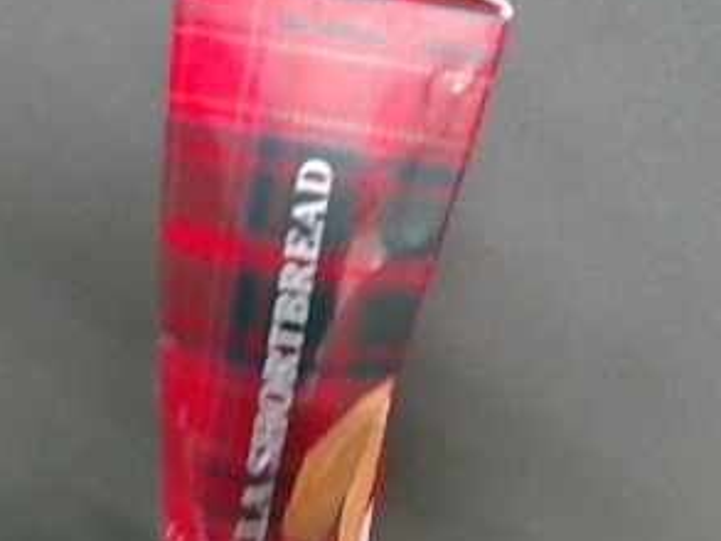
closer: pixel (15, 507) or pixel (244, 158) = pixel (244, 158)
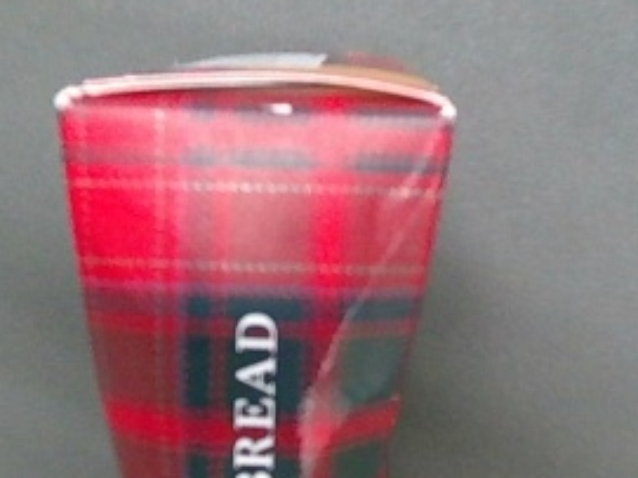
closer: the box @ (260, 401) or pixel (27, 384) = box @ (260, 401)
